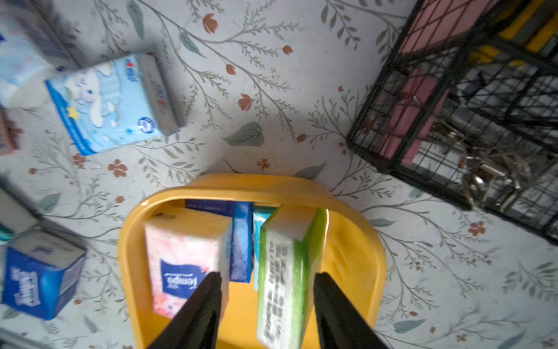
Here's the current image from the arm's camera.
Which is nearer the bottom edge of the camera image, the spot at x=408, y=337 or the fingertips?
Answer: the spot at x=408, y=337
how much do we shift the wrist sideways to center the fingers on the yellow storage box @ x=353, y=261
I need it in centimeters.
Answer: 6.1 centimeters right
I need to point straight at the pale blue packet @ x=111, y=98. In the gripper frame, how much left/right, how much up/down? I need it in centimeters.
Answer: 11.3 centimeters left and 6.9 centimeters up
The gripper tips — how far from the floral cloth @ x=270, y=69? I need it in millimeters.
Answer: ~137 millimeters
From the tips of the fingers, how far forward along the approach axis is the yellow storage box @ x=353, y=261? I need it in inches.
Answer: ~1.6 inches
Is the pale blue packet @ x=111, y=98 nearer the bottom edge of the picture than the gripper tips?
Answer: no
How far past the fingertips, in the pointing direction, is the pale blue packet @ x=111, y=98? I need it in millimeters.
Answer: ~81 millimeters
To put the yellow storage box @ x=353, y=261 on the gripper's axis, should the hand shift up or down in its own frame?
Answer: down
